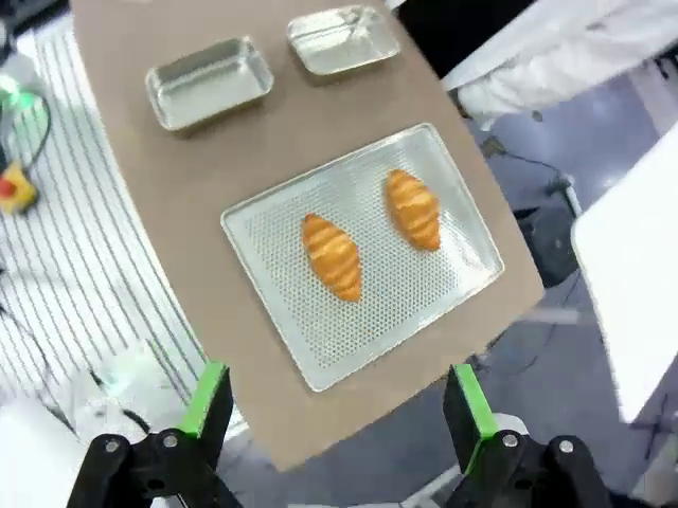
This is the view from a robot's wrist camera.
the croissant located at (333,251) measured length (cm): 13.2
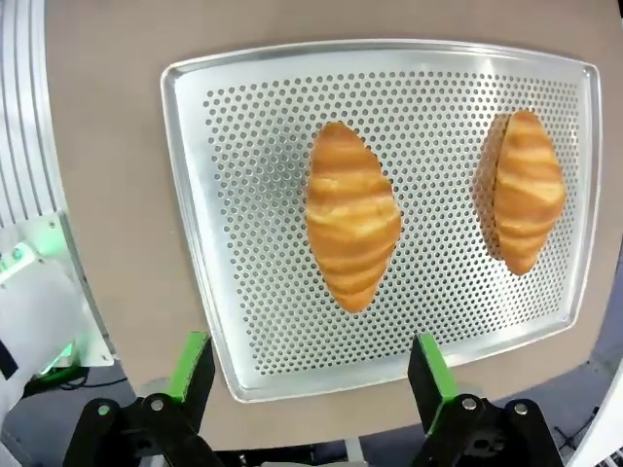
the bread located at (353,213) measured length (cm): 13.8
